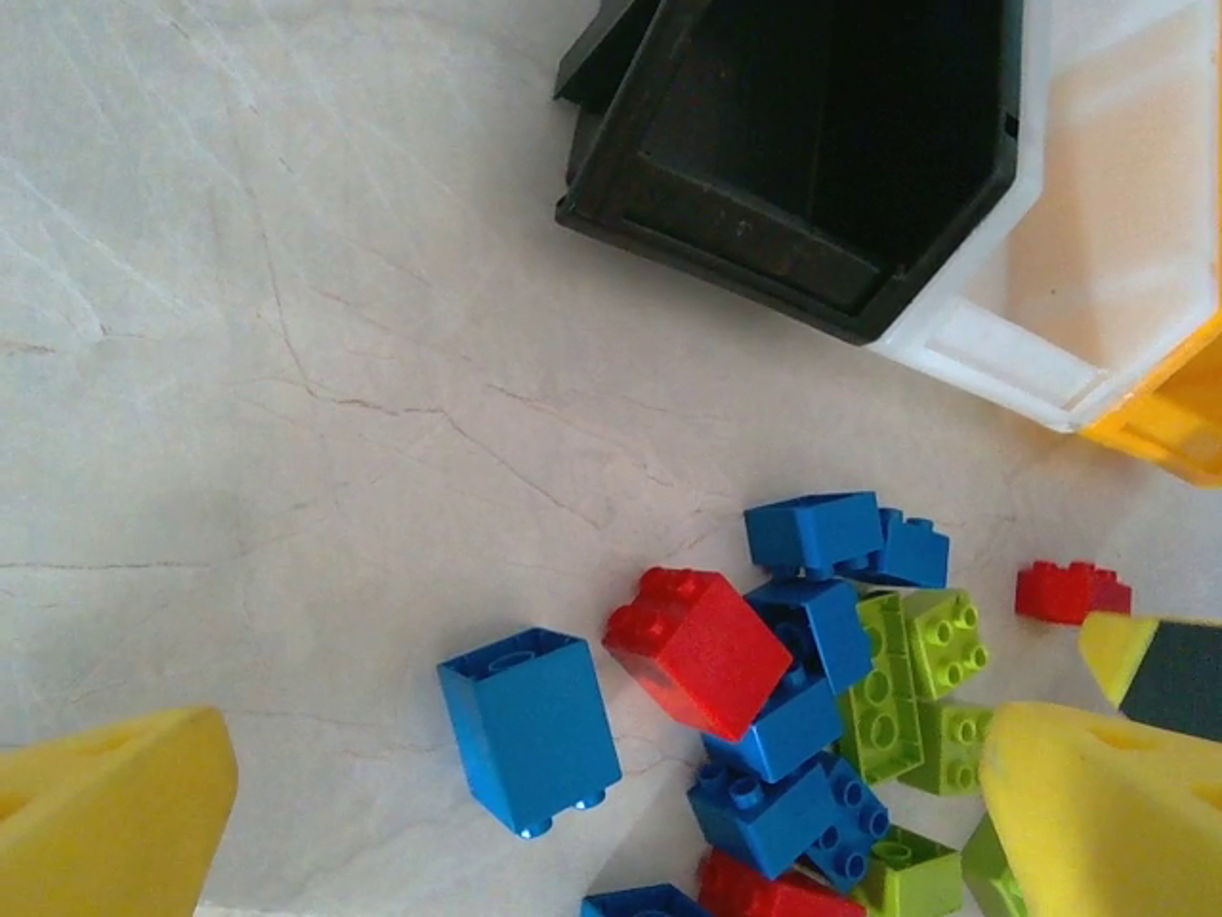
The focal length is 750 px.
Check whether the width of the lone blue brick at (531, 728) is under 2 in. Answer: Yep.
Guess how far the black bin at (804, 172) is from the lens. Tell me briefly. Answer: Roughly 11.1 in from the viewpoint.
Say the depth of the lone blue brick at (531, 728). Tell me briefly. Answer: Maybe 7.2 in.
